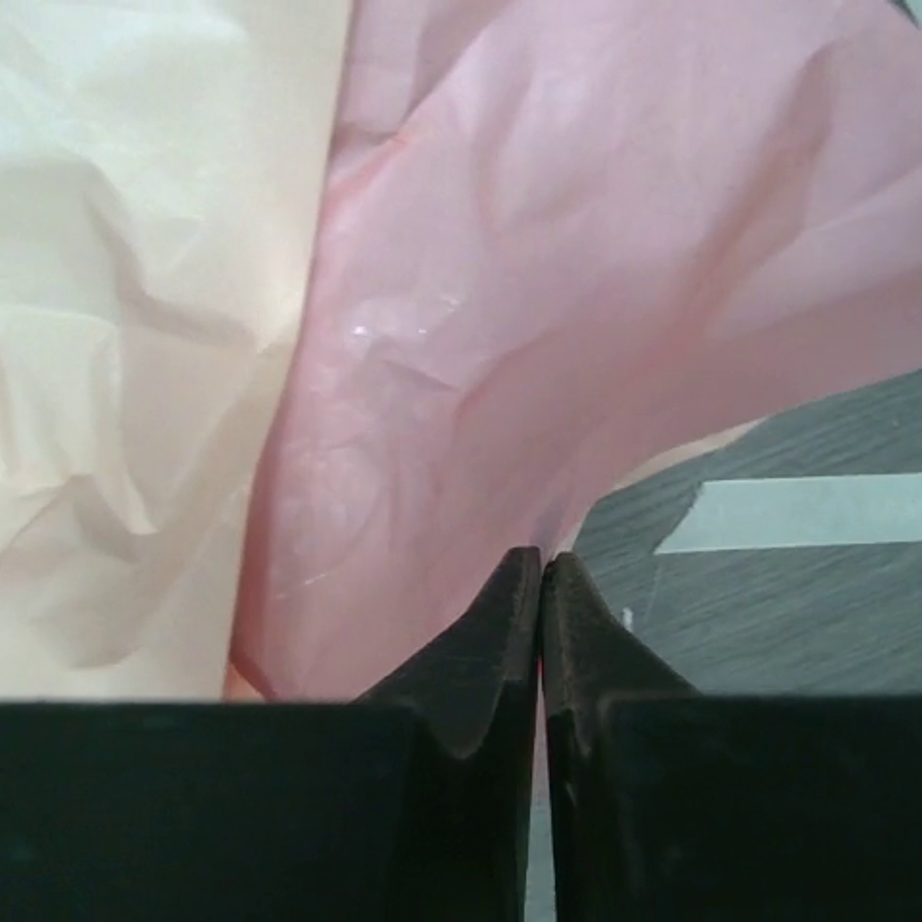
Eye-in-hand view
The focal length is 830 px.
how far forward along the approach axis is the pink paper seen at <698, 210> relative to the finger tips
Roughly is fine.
0.16m
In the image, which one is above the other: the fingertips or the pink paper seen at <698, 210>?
the pink paper seen at <698, 210>
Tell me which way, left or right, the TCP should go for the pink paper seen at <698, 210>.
right
